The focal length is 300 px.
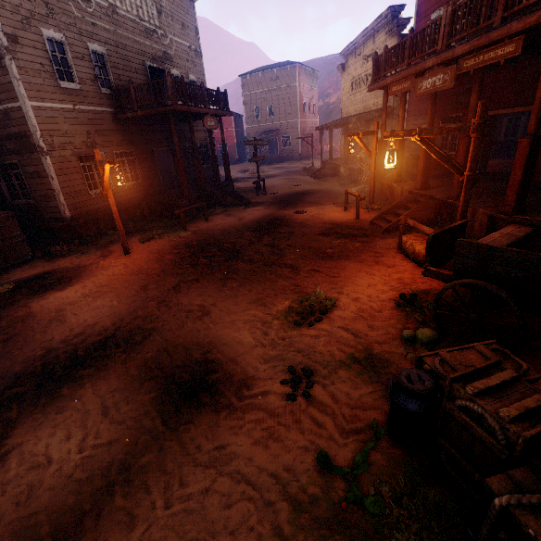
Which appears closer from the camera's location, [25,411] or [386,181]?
[25,411]

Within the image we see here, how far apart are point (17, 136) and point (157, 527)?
13.0 metres

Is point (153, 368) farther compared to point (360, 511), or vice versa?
point (153, 368)

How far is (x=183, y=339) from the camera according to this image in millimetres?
5352

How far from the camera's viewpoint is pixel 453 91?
12.7 meters

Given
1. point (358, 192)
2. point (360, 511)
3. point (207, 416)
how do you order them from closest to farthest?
point (360, 511), point (207, 416), point (358, 192)

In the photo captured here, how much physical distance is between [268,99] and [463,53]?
36.6 m

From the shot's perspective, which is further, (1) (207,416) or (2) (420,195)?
(2) (420,195)

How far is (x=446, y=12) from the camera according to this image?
8.25m

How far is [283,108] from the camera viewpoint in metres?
39.2

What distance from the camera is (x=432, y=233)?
4.83m

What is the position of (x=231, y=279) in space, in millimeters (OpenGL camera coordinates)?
(-1026, -234, -7625)

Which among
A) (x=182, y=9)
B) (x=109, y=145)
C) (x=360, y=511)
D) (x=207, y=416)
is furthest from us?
(x=182, y=9)

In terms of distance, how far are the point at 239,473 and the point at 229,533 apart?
1.72ft

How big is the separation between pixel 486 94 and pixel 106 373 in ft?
47.9

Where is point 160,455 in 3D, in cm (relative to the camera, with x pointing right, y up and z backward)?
(-127, -213, -333)

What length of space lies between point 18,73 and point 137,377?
1112cm

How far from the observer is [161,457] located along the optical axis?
3.31 meters

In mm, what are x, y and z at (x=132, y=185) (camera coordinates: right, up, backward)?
(-6759, 4142, -14384)

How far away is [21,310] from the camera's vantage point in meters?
6.94

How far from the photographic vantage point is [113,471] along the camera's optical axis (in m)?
3.19

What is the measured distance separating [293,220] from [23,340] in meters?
9.65

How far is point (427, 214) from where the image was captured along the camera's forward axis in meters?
9.75
